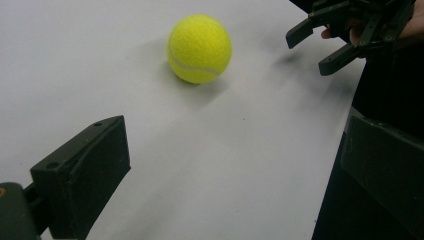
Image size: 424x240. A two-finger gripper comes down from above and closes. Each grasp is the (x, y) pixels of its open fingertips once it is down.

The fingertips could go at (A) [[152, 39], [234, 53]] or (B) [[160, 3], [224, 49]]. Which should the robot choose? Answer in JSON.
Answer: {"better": "A", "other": "slips"}

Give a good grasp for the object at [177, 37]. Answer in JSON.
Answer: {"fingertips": [[160, 39], [233, 63]]}

